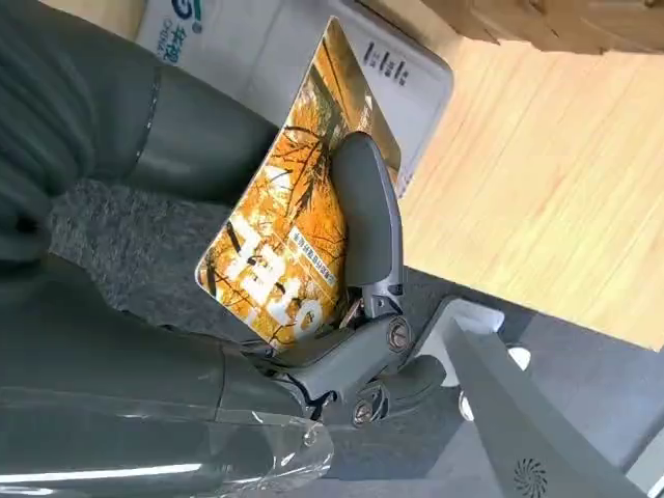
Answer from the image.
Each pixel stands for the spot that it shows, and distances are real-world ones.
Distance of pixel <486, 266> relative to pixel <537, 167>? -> roughly 74 mm
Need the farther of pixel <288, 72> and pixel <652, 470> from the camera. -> pixel <652, 470>
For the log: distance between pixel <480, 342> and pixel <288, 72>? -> roughly 1327 mm
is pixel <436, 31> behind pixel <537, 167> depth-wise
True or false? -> false
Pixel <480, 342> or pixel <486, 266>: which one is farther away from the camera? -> pixel <480, 342>
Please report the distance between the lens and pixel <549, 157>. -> roughly 284 mm
